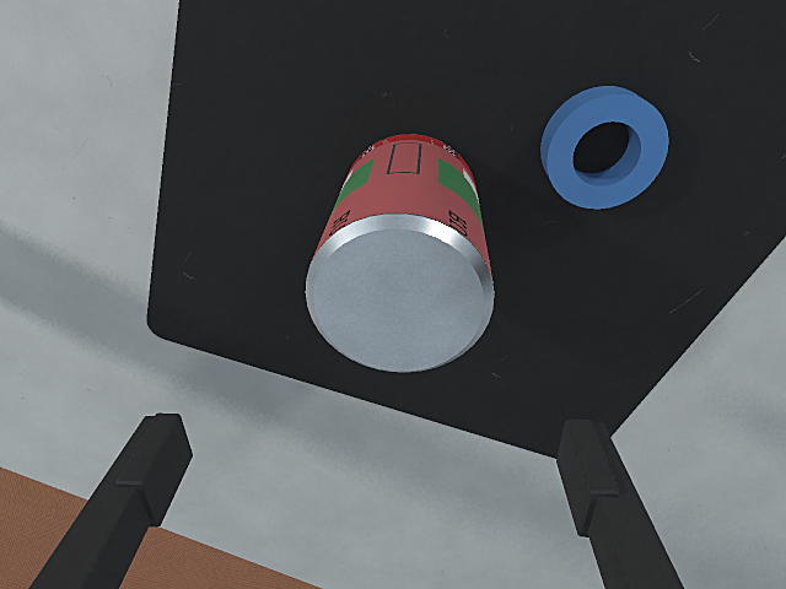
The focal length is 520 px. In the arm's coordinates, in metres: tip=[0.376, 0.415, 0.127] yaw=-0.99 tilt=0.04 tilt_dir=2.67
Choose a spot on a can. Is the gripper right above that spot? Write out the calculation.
Can: pixel (403, 259)
Where the gripper would land: (393, 279)
Error right in the image: about 0.005 m
Error up in the image: about 0.009 m
Image right, in the arm's axes = (cos(yaw), sin(yaw)) = (cos(-0.99), sin(-0.99)) = (0.549, -0.836)
Image up, in the arm's axes = (-sin(yaw), cos(yaw)) = (0.836, 0.549)
Move = error right * image right + error up * image up = 0.005 * (0.549, -0.836) + 0.009 * (0.836, 0.549) = (0.010, 0.001) m
Goal = tip + move = (0.376, 0.415) + (0.010, 0.001) = (0.386, 0.416) m
Length of the move = sqrt(0.010^2 + 0.001^2) = 0.010 m
Lined up (within 0.02 m)? 0.010 < 0.02, so yes
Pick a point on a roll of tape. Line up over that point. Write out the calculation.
Roll of tape: pixel (631, 163)
Where the gripper would land: (393, 279)
Error right in the image: about 0.113 m
Error up in the image: about 0.014 m
Image right, in the arm's axes = (cos(yaw), sin(yaw)) = (cos(-0.99), sin(-0.99)) = (0.549, -0.836)
Image up, in the arm's axes = (-sin(yaw), cos(yaw)) = (0.836, 0.549)
Move = error right * image right + error up * image up = 0.113 * (0.549, -0.836) + 0.014 * (0.836, 0.549) = (0.074, -0.087) m
Goal = tip + move = (0.376, 0.415) + (0.074, -0.087) = (0.450, 0.328) m
Length of the move = sqrt(0.074^2 + (-0.087)^2) = 0.114 m
Lined up before moving (within 0.02 m)? 0.114 >= 0.02, so no
